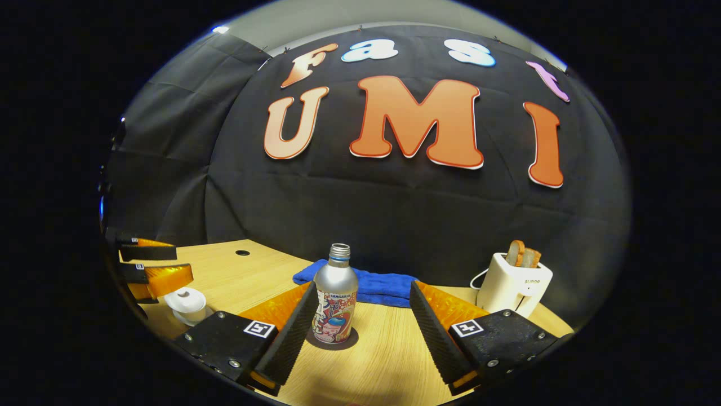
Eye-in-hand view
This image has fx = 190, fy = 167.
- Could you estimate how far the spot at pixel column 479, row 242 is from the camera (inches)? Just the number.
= 13.8
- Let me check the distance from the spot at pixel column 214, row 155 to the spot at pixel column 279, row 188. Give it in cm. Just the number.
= 46.4
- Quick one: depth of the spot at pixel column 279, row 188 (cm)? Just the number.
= 52.4
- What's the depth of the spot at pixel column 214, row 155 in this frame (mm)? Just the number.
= 581
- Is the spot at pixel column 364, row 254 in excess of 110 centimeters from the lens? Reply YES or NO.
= NO.
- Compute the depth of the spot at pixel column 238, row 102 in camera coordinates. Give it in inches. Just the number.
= 22.8
